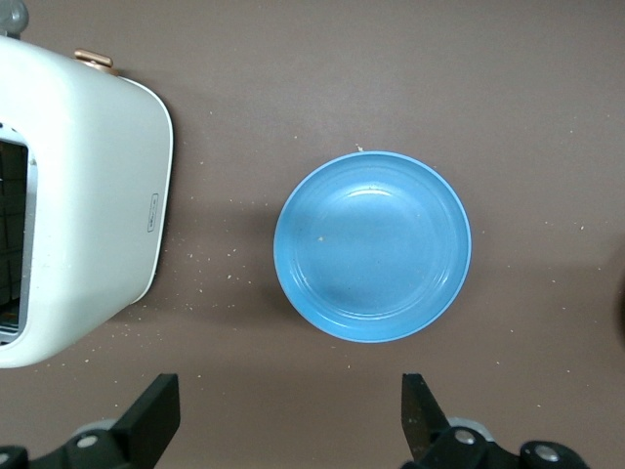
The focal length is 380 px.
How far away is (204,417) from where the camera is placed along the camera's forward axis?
0.45 metres

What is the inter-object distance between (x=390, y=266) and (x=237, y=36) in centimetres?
27.7

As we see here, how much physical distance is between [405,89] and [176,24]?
232 mm

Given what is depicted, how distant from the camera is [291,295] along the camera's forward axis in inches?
15.55

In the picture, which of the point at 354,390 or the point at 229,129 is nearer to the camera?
the point at 229,129

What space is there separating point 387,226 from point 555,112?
0.663 feet

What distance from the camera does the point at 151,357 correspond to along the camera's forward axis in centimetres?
43.5

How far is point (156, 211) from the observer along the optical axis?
366 mm

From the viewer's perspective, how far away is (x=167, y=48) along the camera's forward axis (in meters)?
0.37

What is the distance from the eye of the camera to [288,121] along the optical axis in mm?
381

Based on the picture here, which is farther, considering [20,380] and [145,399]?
[20,380]

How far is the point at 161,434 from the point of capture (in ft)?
0.44

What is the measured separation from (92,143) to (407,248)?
29.6 cm

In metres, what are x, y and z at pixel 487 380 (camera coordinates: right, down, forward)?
(0.200, 0.165, 0.437)

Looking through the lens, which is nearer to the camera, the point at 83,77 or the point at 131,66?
the point at 83,77

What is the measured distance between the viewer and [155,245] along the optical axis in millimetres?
386

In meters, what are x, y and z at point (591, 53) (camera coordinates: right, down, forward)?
(0.268, -0.181, 0.366)
